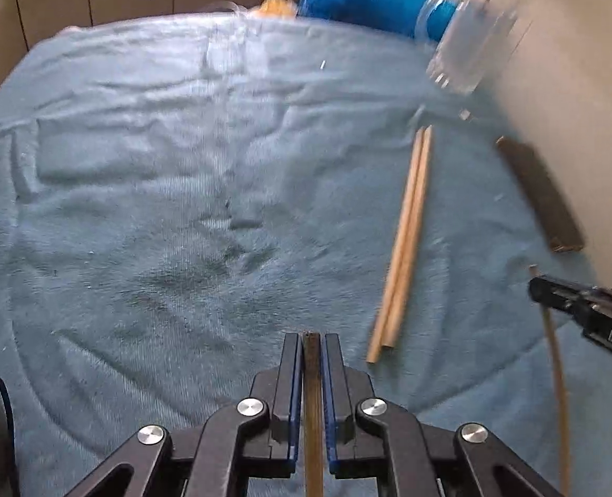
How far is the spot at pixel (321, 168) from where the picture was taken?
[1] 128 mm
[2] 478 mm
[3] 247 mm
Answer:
3
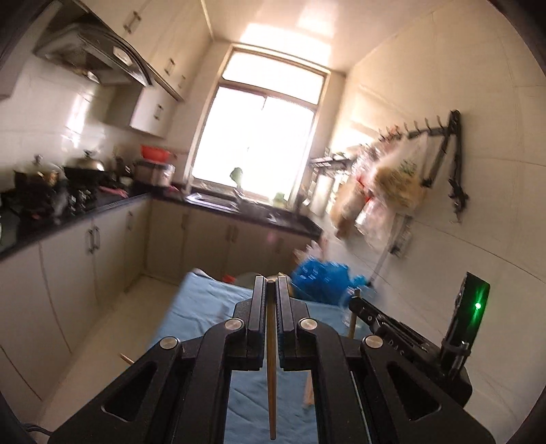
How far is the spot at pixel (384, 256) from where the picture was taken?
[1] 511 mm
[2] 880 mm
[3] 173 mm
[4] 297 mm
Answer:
2
